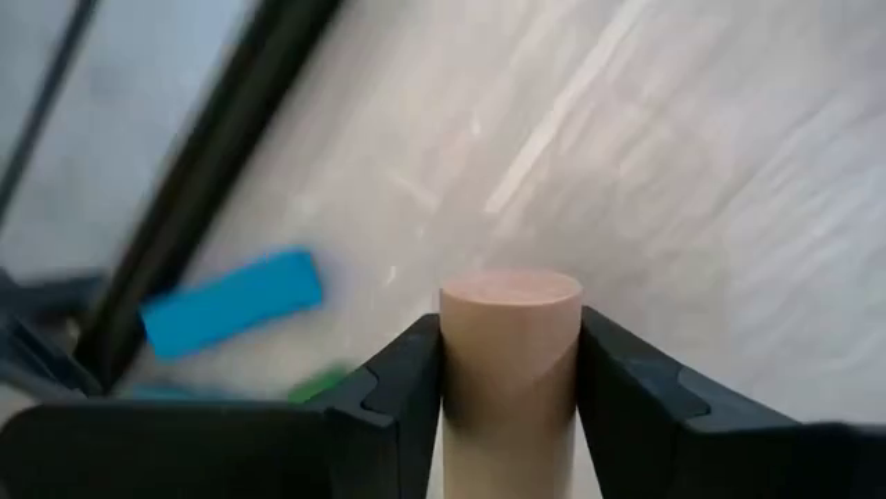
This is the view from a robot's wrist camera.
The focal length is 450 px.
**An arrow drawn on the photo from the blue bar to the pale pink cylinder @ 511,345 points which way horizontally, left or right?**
right

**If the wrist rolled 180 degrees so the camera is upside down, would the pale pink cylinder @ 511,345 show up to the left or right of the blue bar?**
left

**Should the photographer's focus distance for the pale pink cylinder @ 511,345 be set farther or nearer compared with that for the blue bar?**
nearer

